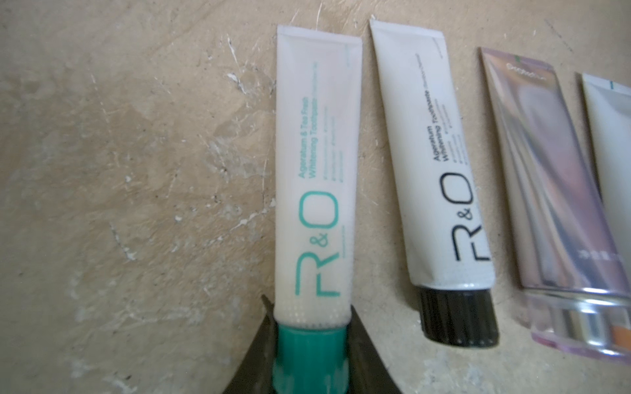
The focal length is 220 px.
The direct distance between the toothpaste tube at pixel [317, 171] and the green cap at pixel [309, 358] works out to 6.2 centimeters.
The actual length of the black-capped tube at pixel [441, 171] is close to 16.0 centimeters.
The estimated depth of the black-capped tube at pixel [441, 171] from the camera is 9.7 centimeters.
